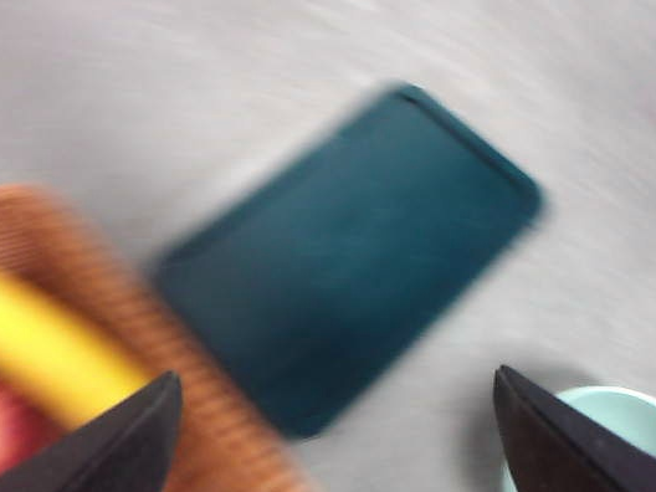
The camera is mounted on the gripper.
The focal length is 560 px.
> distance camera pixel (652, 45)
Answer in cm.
about 50.7cm
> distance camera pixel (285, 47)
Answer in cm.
about 49.4cm
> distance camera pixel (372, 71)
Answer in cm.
about 48.5cm
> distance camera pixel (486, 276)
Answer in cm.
about 40.5cm
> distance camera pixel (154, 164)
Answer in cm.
about 43.9cm
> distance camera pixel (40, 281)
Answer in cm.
about 37.5cm
